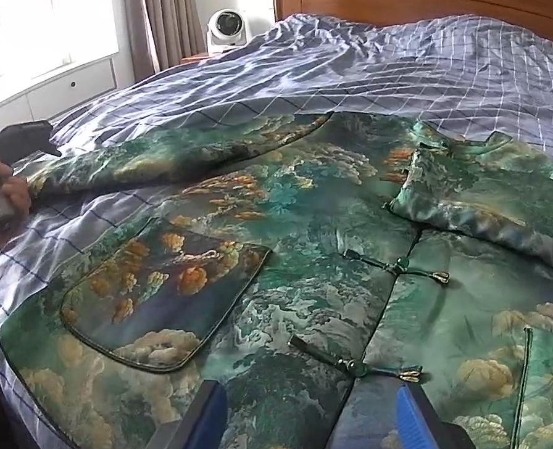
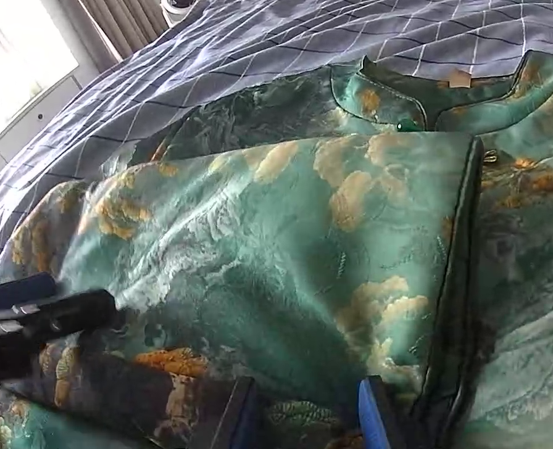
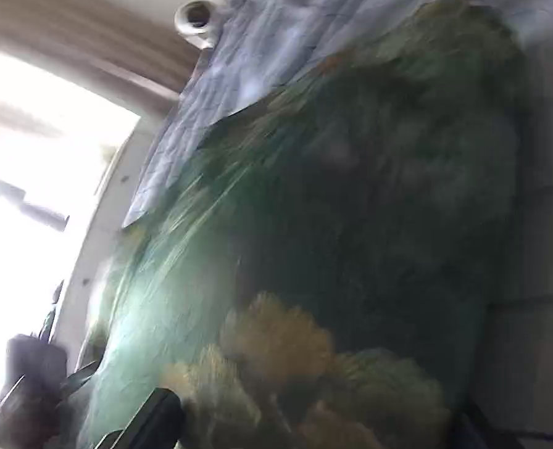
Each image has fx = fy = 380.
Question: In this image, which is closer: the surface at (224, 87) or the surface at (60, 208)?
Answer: Should be the surface at (224, 87).

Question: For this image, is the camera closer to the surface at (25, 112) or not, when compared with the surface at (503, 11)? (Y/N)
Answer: N

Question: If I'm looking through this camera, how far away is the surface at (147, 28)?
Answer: Roughly 2102 millimetres.

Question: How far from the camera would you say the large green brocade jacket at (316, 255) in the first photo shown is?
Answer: Around 293 millimetres.

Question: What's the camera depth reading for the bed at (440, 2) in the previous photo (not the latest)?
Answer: 469 millimetres from the camera.

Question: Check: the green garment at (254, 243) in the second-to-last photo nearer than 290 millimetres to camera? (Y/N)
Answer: Y

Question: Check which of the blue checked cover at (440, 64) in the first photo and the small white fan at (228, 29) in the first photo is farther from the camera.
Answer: The farther one is the small white fan.

